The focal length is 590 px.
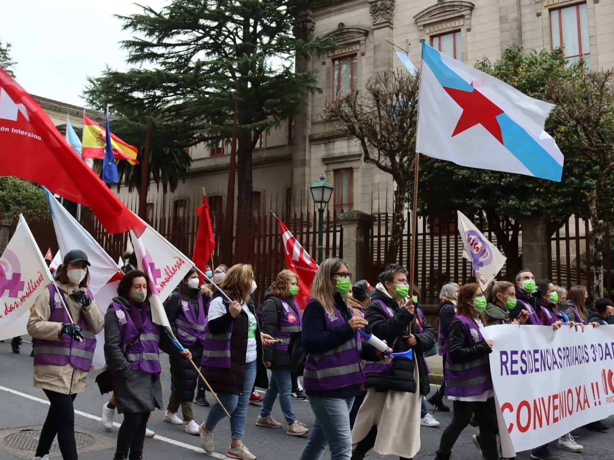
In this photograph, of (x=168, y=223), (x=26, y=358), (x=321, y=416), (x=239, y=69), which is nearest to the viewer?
(x=321, y=416)

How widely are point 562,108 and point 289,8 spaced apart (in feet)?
50.3

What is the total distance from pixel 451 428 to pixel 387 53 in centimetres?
2244

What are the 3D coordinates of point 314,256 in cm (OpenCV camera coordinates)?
(20, 77, 1689)

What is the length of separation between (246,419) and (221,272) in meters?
3.27

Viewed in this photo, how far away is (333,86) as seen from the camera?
27331mm

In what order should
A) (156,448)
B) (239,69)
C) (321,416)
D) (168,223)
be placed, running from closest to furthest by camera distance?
(321,416) < (156,448) < (168,223) < (239,69)

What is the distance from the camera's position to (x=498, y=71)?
62.1 ft

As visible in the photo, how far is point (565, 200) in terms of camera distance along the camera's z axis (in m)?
16.6

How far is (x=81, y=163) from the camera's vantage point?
4642mm

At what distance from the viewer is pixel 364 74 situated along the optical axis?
2621cm

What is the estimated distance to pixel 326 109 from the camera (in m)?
17.4

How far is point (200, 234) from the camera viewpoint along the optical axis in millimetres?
10020

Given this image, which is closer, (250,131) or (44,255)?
(44,255)

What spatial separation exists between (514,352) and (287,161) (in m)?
24.7

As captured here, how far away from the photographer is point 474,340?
5.32 metres

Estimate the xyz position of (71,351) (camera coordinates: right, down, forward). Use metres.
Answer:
(-1.89, 0.97, 4.68)

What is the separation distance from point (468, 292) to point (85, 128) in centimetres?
1724

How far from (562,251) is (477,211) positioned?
17.3 ft

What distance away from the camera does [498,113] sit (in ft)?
20.3

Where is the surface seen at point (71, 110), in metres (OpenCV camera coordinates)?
(-22.72, -11.55, 56.40)

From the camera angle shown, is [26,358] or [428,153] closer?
[428,153]

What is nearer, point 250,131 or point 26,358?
point 26,358
